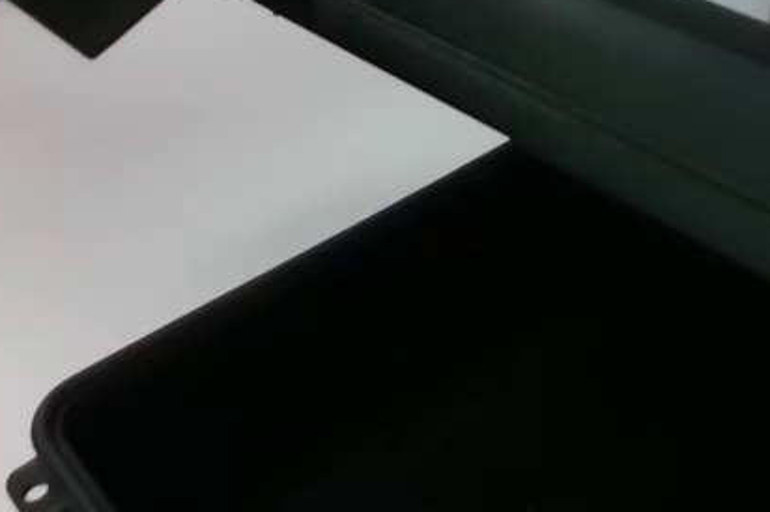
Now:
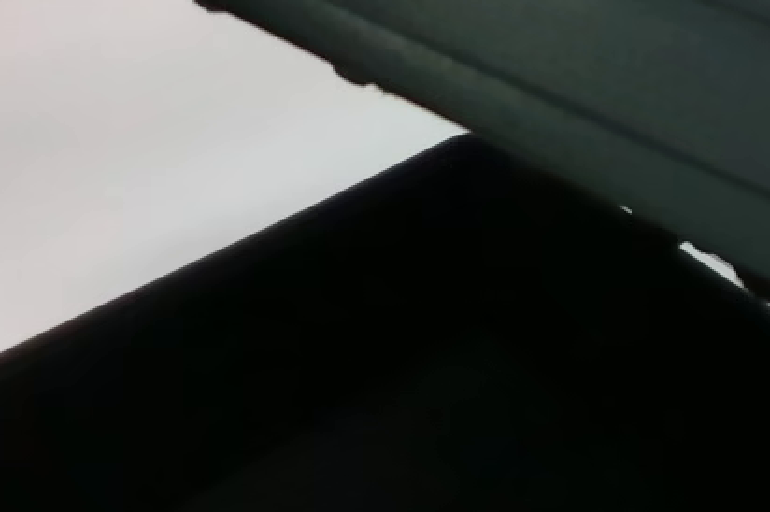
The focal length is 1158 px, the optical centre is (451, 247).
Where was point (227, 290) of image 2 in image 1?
[337, 269]
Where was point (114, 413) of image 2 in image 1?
[241, 382]
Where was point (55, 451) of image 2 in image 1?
[191, 417]
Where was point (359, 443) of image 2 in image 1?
[458, 405]
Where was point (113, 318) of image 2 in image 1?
[238, 297]
